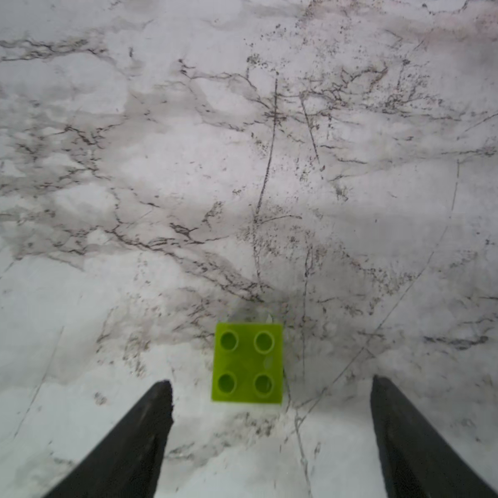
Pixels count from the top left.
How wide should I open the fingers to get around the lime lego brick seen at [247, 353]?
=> 1.2 in
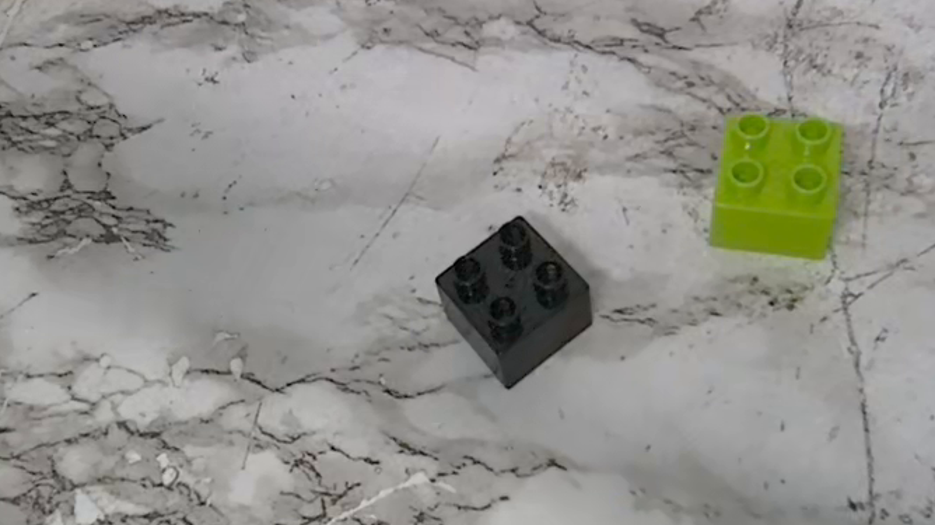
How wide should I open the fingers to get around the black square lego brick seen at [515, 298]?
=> 1.4 in
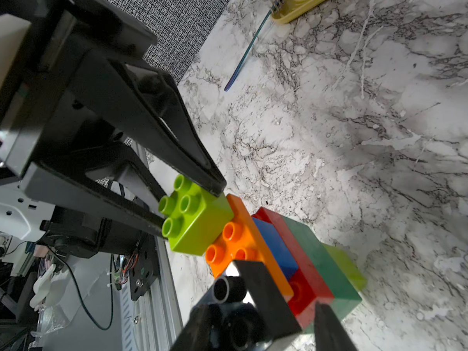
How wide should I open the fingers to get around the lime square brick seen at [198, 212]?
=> 1.5 in
